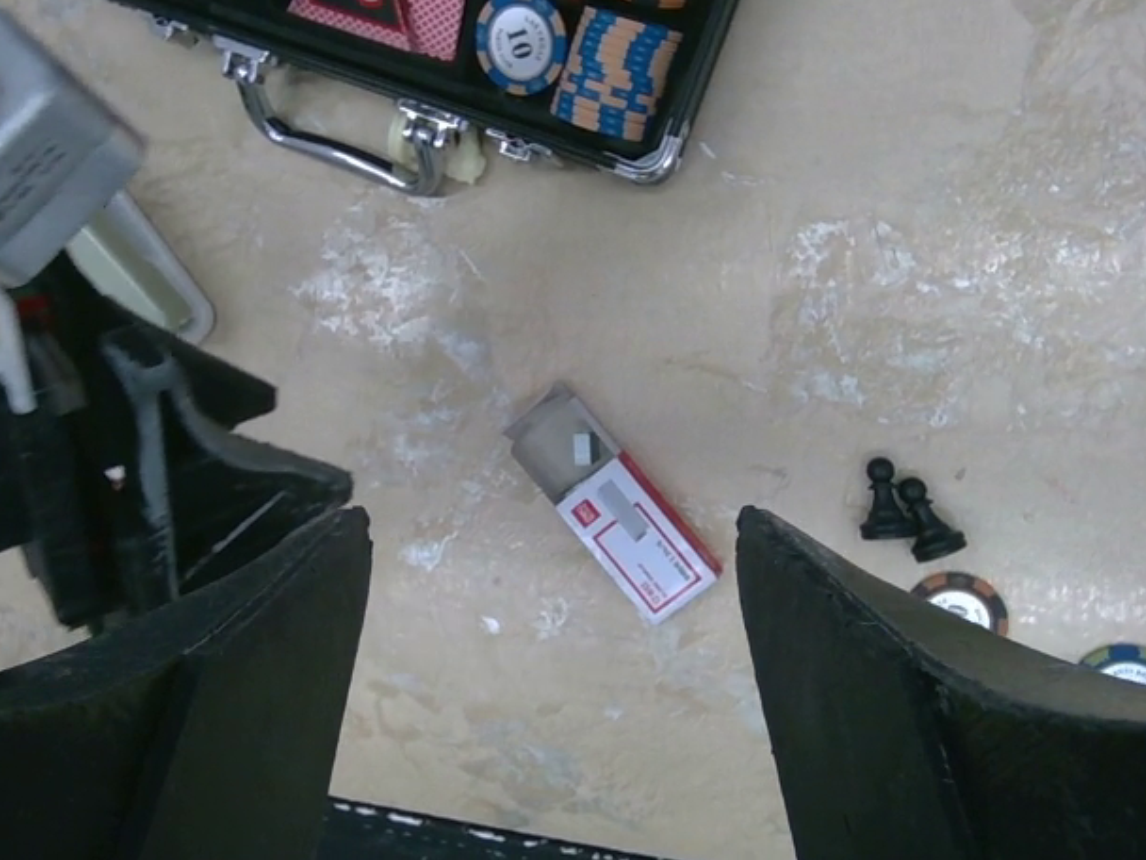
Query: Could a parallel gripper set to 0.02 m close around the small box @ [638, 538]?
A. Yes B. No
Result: B. No
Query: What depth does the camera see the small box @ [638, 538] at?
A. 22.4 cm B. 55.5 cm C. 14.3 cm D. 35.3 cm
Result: D. 35.3 cm
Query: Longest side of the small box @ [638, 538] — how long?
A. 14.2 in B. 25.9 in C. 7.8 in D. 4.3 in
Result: D. 4.3 in
